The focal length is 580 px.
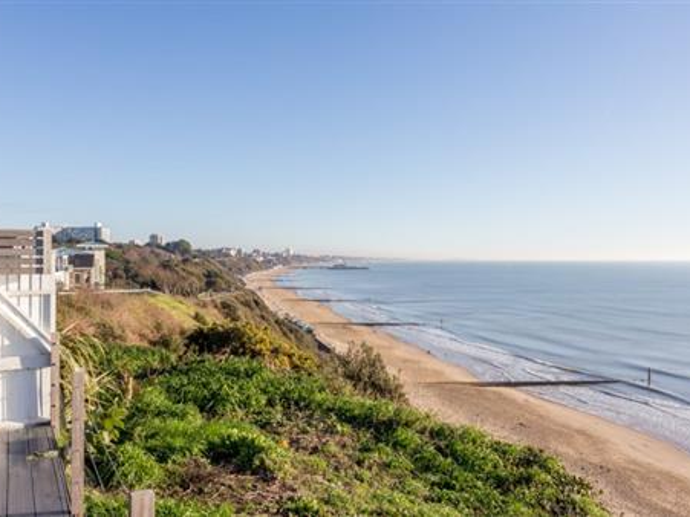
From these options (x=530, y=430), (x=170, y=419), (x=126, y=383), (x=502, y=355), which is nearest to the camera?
(x=170, y=419)

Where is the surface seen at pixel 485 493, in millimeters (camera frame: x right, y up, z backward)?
(1761, -2945, -7255)

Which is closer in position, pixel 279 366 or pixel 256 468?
pixel 256 468

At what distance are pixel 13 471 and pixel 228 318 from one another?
2431 cm

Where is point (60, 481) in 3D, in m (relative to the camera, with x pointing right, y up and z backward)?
(-2.20, -1.72, -4.44)

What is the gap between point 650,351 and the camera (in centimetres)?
3545

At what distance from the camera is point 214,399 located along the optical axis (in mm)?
9061

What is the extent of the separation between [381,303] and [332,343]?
121ft

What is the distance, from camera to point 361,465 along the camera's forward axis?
7.41 m

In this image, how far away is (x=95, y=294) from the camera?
19429 millimetres

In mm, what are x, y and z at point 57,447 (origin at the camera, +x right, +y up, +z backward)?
(-2566, -1687, -5117)

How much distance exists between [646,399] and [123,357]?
2144cm

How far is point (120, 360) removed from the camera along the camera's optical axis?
36.9ft

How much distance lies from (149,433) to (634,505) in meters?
10.5

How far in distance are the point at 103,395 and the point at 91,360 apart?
0.55 m

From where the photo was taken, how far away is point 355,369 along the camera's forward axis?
1527 centimetres

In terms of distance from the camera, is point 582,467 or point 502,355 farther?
point 502,355

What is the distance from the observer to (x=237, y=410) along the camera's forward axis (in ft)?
28.7

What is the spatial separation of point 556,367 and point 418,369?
750 cm

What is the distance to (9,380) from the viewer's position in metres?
5.56

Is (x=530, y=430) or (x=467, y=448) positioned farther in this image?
(x=530, y=430)

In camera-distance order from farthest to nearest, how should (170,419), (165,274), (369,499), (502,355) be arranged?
(165,274) > (502,355) > (170,419) > (369,499)

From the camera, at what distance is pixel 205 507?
5105 mm
